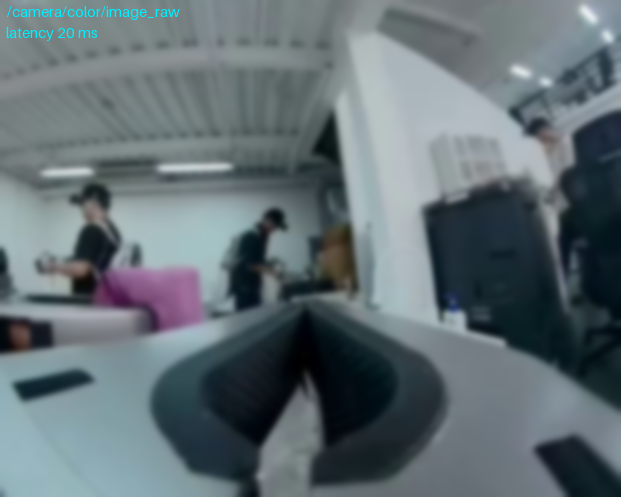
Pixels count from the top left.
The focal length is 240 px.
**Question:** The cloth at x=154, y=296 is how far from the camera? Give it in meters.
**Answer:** approx. 0.15 meters

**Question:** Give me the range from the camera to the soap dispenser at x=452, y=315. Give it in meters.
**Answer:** approx. 0.73 meters

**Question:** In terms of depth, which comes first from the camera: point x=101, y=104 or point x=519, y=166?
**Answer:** point x=101, y=104

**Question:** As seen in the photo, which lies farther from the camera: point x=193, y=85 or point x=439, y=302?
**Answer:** point x=193, y=85

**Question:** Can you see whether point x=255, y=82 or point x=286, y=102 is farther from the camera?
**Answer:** point x=286, y=102

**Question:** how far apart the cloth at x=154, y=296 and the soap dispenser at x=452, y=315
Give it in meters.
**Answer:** approx. 0.82 meters

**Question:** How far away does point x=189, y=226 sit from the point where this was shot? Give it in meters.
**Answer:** approx. 4.05 meters

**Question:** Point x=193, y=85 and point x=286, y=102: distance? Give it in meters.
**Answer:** approx. 1.10 meters

